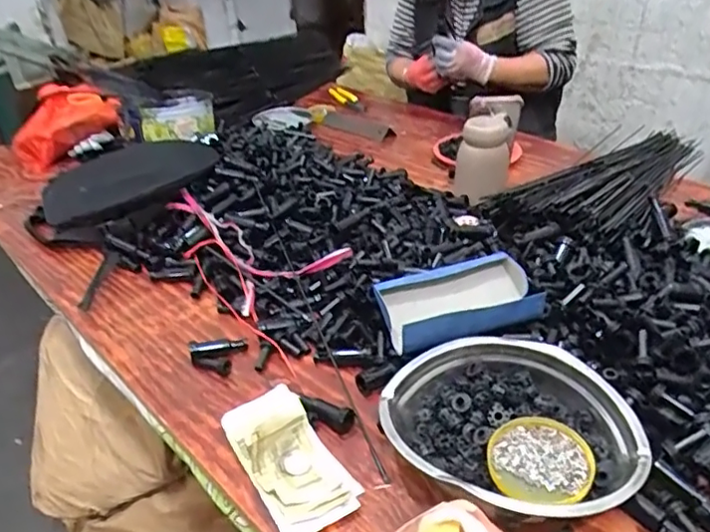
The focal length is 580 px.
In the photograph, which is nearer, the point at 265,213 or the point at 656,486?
the point at 656,486

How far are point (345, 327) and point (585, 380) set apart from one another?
0.896 ft

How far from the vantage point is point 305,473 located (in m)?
0.533

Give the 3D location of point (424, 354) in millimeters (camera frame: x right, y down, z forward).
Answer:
(70, 89, 583)

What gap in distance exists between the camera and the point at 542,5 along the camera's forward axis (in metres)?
1.529

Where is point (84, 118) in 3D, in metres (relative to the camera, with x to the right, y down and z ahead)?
(-0.592, -0.323, 1.262)

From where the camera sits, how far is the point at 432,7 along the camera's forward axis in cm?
162.8

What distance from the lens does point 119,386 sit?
0.688 meters

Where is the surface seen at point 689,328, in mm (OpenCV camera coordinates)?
(337, 63, 591)

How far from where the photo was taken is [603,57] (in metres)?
2.065

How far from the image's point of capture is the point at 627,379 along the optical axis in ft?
1.882

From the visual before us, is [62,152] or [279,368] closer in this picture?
[279,368]

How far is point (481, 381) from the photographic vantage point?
0.577m

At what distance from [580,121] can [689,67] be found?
393 millimetres

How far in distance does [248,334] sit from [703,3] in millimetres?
1876

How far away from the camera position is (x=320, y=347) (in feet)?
2.224

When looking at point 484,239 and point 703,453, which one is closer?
point 703,453

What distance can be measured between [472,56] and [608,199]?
0.644 meters

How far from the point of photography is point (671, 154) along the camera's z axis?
111.8 cm

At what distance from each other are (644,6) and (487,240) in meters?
1.617

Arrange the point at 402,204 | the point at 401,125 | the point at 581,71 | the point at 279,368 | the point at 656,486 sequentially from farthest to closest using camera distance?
the point at 581,71 > the point at 401,125 > the point at 402,204 > the point at 279,368 > the point at 656,486

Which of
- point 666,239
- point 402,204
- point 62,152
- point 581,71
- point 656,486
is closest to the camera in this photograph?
point 656,486

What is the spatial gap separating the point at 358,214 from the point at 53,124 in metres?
0.854
